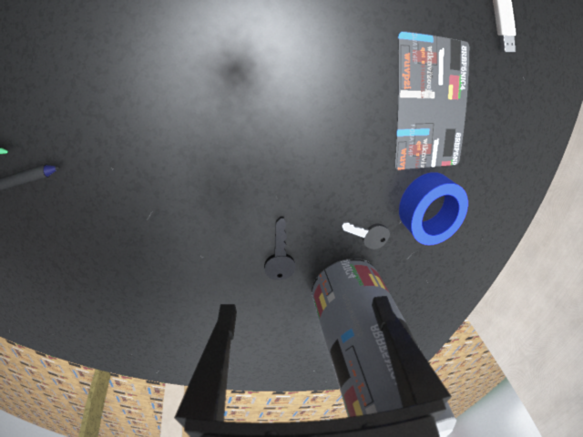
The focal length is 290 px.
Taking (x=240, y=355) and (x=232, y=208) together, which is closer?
(x=232, y=208)

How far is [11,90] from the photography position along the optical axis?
10.4cm

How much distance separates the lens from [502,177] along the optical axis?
19.3 cm

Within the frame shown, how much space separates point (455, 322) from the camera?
0.954ft

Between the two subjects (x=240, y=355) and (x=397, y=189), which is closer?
(x=397, y=189)

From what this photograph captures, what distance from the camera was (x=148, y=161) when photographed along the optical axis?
148mm

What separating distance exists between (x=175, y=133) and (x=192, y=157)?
1.7cm

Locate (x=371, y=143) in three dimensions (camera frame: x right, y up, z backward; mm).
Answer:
(47, 45, -164)

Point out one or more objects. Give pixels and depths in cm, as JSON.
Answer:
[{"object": "can", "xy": [361, 339], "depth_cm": 14.5}, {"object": "plug", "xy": [505, 25], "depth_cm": 12.3}, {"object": "card", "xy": [430, 100], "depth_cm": 15.3}, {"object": "key", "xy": [280, 257], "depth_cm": 19.1}]

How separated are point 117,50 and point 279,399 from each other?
7.588 feet

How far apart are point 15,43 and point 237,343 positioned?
0.937ft

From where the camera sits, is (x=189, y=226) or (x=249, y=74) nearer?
(x=249, y=74)

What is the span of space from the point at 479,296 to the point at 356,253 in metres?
0.191

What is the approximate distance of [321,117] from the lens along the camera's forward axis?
15.2 cm

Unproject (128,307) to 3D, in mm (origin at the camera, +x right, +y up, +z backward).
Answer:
(-131, -72, -201)

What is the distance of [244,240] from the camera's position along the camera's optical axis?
0.606ft

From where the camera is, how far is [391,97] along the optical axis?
5.93 inches

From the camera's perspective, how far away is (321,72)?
139 mm
